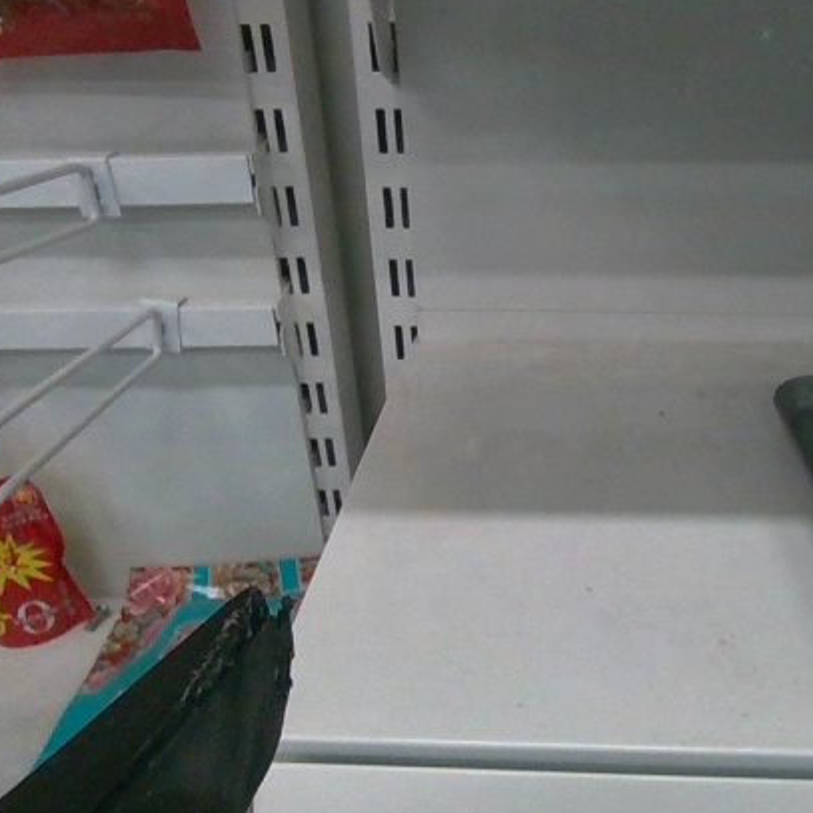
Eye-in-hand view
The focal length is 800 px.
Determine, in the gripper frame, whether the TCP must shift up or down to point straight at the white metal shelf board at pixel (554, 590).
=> Down.
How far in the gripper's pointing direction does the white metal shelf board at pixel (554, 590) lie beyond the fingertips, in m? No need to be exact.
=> 0.18 metres.
